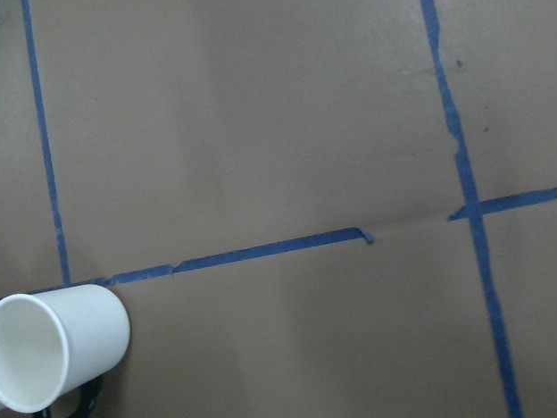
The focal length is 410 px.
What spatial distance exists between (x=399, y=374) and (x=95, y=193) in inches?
13.12

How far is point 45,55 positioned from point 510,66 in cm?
45.0

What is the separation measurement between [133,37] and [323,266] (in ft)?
0.957

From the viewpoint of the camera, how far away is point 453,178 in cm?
32.0

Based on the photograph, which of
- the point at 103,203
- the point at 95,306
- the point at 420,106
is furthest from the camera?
the point at 103,203

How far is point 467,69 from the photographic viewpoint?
319 mm

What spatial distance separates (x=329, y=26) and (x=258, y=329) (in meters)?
0.269

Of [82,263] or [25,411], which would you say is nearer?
[25,411]

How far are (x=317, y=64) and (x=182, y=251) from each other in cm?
20.8

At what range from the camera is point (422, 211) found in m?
0.326

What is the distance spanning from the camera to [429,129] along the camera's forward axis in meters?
0.326

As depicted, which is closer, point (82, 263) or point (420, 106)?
point (420, 106)

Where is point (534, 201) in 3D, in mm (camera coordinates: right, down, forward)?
(188, -6, 304)

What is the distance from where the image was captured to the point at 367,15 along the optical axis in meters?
0.342

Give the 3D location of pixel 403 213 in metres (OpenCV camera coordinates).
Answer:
(0.100, 0.003, 0.330)

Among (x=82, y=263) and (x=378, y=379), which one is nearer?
(x=378, y=379)

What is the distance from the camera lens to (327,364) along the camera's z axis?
346 millimetres

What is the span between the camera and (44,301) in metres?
0.334

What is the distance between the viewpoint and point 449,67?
12.70 inches

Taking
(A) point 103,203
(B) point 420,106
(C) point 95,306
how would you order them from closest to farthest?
1. (B) point 420,106
2. (C) point 95,306
3. (A) point 103,203

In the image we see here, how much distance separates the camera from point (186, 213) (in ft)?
1.278

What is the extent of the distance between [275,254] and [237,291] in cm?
4.9

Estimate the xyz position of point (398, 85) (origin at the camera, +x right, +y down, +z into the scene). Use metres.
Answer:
(0.097, -0.100, 0.334)
